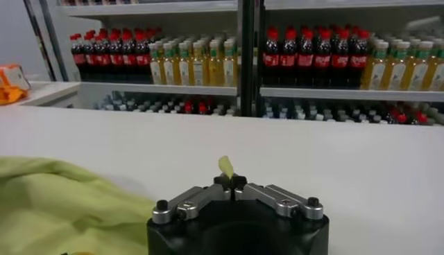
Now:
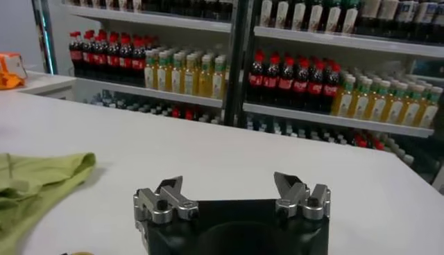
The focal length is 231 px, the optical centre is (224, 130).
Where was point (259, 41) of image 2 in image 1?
[270, 16]
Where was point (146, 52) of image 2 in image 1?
[149, 45]
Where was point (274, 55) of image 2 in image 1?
[289, 30]
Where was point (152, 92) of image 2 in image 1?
[162, 88]
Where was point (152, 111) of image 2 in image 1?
[164, 108]
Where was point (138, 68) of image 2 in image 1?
[143, 64]
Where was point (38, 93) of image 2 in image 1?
[41, 104]
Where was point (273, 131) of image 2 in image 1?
[296, 114]
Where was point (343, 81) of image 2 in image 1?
[373, 48]
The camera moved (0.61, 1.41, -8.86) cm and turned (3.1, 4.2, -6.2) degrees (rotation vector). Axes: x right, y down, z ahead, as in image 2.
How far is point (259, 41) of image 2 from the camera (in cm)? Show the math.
Match in image 1: (270, 16)
Lens distortion: small
Without the rotation = (270, 16) rotated by (-3.1, -4.2, 6.2) degrees = (263, 37)
Parallax in x = 263 − 259 = 4 px, too small to triangulate
Estimated depth ≈ 129.3 cm
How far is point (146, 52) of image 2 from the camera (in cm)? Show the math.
Match in image 1: (149, 45)
Lens distortion: small
Without the rotation = (149, 45) rotated by (-3.1, -4.2, 6.2) degrees = (141, 48)
Parallax in x = 141 − 146 = -5 px, too small to triangulate
Estimated depth ≈ 116.8 cm
